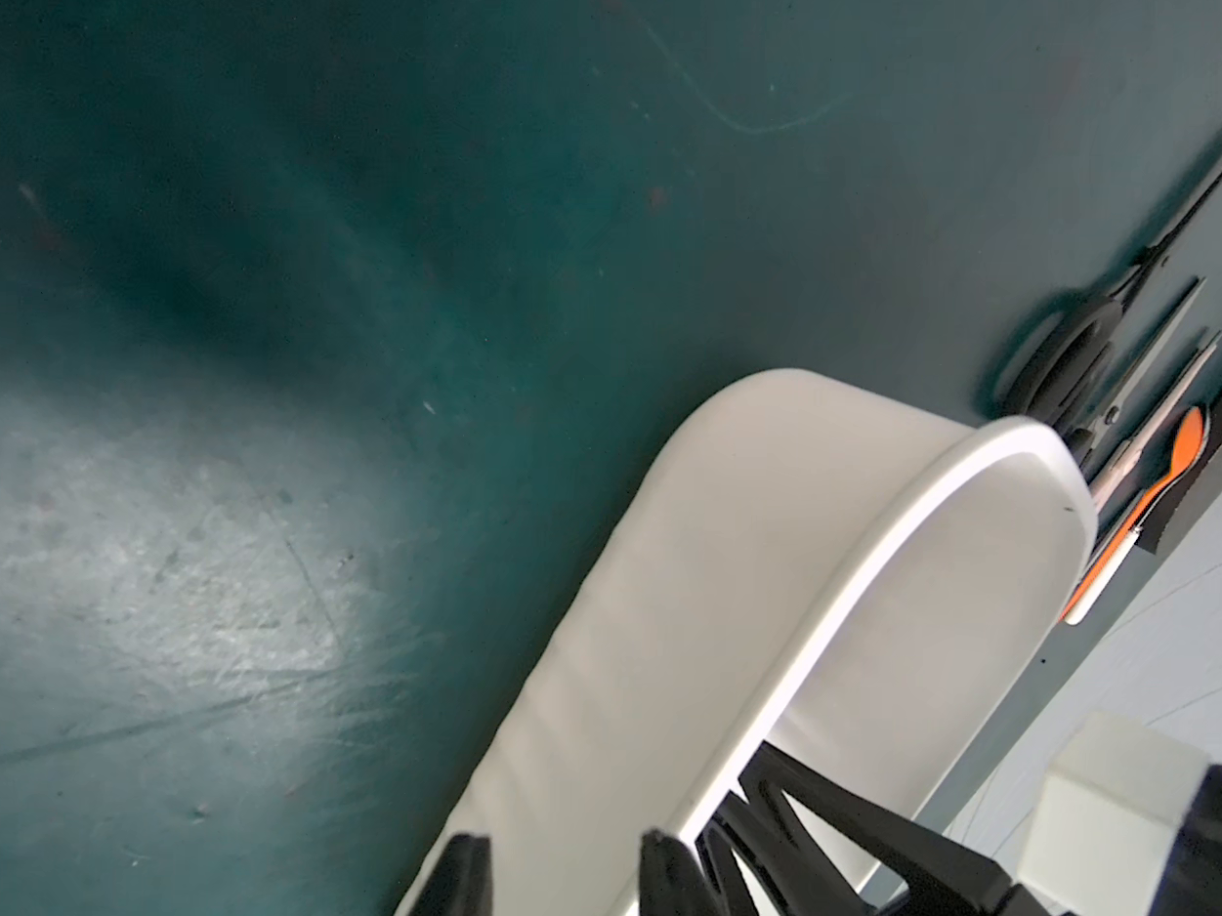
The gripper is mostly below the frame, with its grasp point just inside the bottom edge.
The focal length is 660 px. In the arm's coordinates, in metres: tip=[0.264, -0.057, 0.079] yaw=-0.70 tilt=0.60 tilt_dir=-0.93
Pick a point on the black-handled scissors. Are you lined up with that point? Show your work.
Black-handled scissors: pixel (1051, 391)
Where the gripper would land, going straight down: (393, 594)
Gap right in the picture ≈ 0.283 m
Gap up in the picture ≈ -0.023 m (as if seen from straight overhead; perspective puts the point's pixel above the landing spot)
Picture right, in the arm's axes = (cos(yaw), sin(yaw)) = (cos(-0.70), sin(-0.70)) = (0.765, -0.644)
Picture up, in the arm's axes = (-sin(yaw), cos(yaw)) = (0.644, 0.765)
Move = gap right × picture right + gap up × picture up = 0.283 × (0.765, -0.644) + (-0.023) × (0.644, 0.765) = (0.202, -0.200) m
Target = tip + move = (0.264, -0.057) + (0.202, -0.200) = (0.466, -0.257) m
Length of the move = √(0.202² + (-0.200)²) = 0.284 m
Lined up (within 0.02 m)? 0.284 ≥ 0.02, so no
